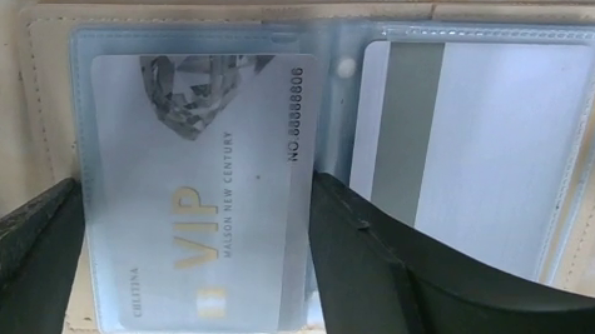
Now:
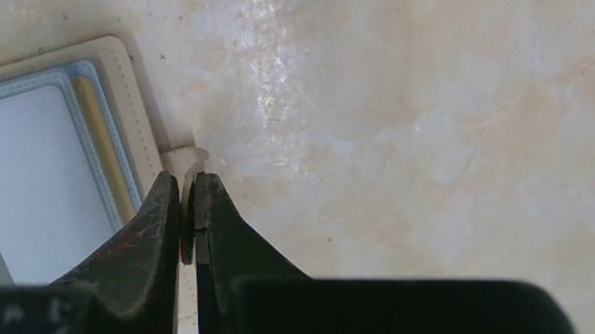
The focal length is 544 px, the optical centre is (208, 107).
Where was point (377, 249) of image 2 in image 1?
out of view
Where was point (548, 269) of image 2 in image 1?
out of view
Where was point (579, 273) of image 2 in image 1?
out of view
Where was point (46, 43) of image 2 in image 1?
[582, 0]
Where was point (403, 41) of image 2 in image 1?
out of view
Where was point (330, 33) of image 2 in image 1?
out of view
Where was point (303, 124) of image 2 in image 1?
out of view
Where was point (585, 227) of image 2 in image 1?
out of view
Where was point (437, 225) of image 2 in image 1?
out of view
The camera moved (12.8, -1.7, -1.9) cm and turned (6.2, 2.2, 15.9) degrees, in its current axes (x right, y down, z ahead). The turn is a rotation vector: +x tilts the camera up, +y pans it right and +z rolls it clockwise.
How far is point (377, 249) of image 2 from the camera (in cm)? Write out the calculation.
In image 1: out of view, so can't triangulate
Depth by eye ≈ 19.8 cm
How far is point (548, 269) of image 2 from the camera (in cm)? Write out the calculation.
In image 1: out of view, so can't triangulate
Depth by eye ≈ 21.3 cm
